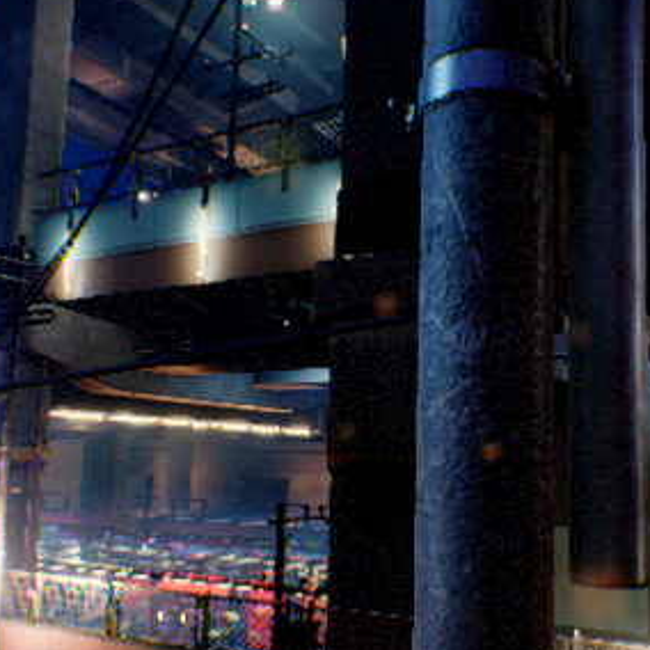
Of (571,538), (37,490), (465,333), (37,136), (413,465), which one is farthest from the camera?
(37,136)

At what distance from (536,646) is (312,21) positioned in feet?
118

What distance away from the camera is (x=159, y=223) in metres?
20.7

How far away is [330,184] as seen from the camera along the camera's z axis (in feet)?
57.9

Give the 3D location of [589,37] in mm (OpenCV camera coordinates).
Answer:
(434, -463, 1180)

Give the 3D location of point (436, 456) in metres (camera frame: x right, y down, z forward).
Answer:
(0.16, 0.19, 1.01)

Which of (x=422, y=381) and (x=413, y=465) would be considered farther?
(x=413, y=465)

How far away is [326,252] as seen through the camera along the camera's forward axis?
1742 cm

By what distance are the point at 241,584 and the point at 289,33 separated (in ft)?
77.8

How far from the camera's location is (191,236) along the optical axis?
1999cm

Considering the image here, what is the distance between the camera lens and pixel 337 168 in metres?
17.6

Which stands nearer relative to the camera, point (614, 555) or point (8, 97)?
point (614, 555)

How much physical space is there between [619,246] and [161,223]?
20250mm

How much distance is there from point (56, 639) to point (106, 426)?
48.1 meters

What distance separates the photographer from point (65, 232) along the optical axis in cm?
2287

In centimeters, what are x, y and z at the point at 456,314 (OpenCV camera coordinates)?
(19, -1, 102)

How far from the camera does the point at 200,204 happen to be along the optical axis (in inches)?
786

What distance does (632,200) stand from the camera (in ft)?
3.65

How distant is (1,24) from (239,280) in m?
12.5

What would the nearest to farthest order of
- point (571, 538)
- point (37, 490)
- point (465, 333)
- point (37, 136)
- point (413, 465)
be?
1. point (465, 333)
2. point (571, 538)
3. point (413, 465)
4. point (37, 490)
5. point (37, 136)

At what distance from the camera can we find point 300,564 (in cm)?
2853

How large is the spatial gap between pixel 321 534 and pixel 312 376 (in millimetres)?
15954

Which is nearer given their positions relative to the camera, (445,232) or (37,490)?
(445,232)
